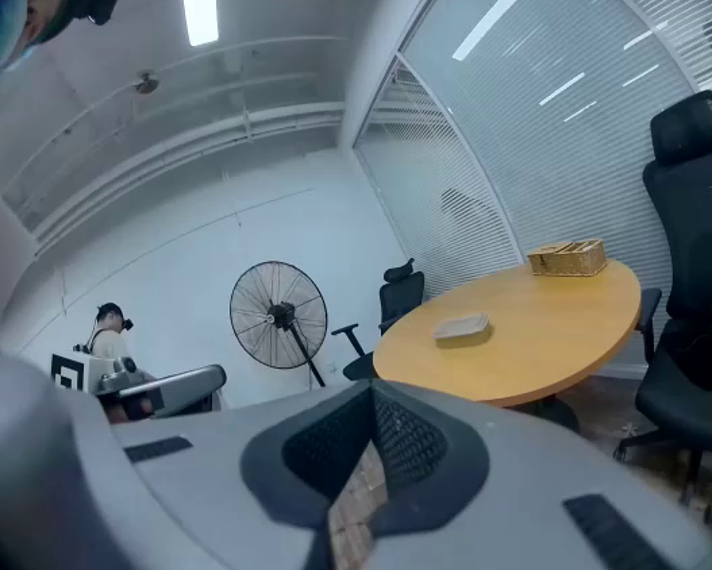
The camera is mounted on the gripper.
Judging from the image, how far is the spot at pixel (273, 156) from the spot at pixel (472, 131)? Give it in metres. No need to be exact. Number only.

2.2

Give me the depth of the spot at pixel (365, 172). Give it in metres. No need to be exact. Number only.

2.1

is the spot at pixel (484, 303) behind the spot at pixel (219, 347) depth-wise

No

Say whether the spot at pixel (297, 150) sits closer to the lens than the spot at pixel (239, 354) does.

No

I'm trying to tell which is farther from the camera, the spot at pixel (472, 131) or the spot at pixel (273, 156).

spot at pixel (273, 156)

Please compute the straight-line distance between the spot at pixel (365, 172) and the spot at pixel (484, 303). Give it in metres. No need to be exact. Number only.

1.9

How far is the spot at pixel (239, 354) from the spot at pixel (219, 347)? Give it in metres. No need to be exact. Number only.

0.2

